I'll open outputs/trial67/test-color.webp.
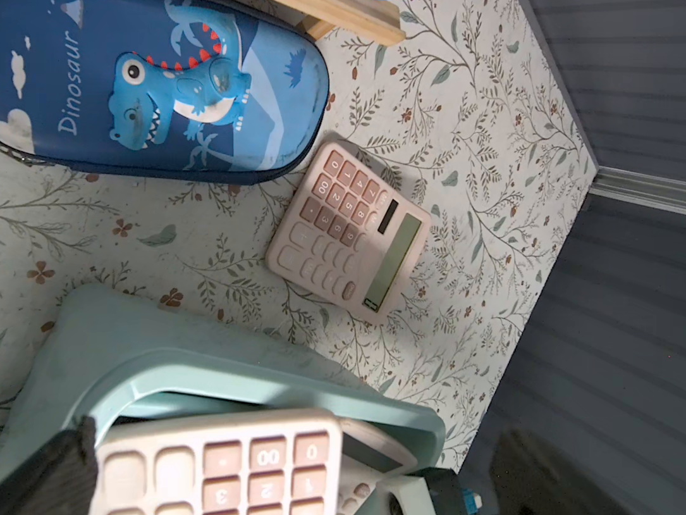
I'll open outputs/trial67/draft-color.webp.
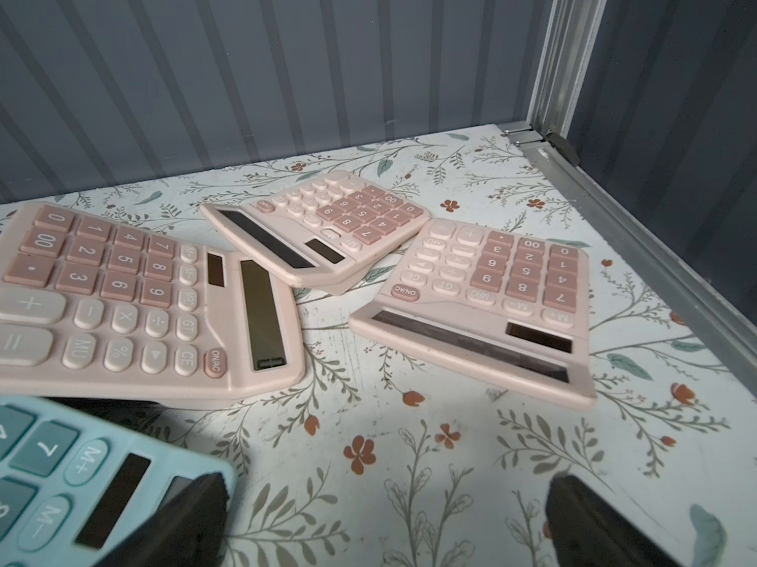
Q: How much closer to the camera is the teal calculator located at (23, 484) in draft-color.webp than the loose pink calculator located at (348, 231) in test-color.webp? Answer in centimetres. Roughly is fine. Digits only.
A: 26
